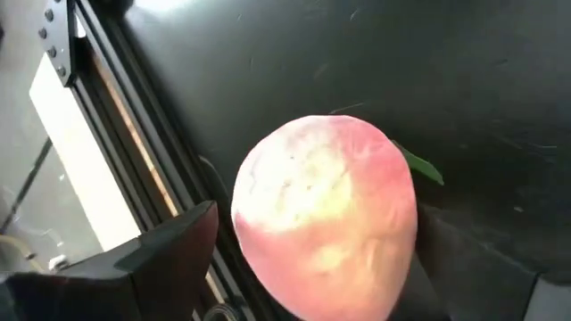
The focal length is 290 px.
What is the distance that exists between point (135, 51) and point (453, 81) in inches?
8.35

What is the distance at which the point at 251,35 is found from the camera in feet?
0.538

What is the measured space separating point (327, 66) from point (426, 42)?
4.6cm

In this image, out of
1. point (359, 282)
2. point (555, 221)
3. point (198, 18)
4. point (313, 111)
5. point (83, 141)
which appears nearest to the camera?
point (359, 282)

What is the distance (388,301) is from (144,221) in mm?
192

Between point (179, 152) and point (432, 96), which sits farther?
point (179, 152)

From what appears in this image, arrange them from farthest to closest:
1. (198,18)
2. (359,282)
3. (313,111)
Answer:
(198,18)
(313,111)
(359,282)

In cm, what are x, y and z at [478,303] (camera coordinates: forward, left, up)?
(7.3, -4.9, -3.6)

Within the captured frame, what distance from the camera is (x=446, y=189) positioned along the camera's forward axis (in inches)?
5.06

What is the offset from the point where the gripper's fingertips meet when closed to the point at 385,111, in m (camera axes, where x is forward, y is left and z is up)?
(0.026, -0.036, 0.043)

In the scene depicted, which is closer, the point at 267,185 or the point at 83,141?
the point at 267,185

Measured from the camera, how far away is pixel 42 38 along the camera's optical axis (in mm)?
236

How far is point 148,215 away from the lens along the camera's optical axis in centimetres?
21.8

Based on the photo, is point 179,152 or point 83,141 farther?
point 83,141

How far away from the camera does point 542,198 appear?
0.368 feet

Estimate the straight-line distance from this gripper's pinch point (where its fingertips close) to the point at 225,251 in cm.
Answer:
10.5

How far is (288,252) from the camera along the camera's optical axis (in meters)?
0.088

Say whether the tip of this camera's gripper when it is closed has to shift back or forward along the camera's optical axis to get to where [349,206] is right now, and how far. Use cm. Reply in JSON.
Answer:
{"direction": "back", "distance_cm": 2.4}

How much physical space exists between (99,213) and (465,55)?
0.311m

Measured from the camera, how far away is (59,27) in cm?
22.3

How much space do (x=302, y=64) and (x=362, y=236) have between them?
0.101 meters

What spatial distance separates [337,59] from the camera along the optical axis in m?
0.143

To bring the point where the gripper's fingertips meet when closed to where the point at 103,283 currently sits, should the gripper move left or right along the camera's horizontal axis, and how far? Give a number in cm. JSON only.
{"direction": "left", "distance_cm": 4.2}

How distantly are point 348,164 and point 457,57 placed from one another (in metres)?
0.073

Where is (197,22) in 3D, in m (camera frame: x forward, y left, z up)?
(0.181, 0.057, 0.088)

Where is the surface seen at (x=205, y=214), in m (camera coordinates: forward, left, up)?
(0.092, 0.026, -0.016)

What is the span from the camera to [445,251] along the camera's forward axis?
0.084 meters
